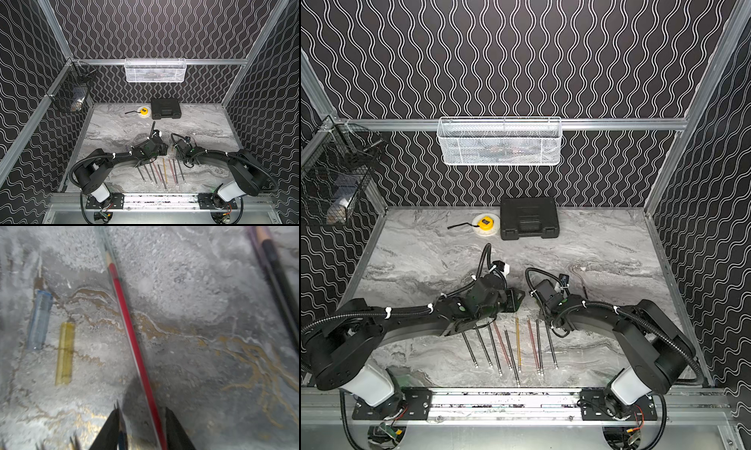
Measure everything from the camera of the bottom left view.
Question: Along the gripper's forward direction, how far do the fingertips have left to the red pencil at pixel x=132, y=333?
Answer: Estimated 1.5 inches.

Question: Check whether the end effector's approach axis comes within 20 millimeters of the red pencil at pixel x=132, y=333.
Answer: No.

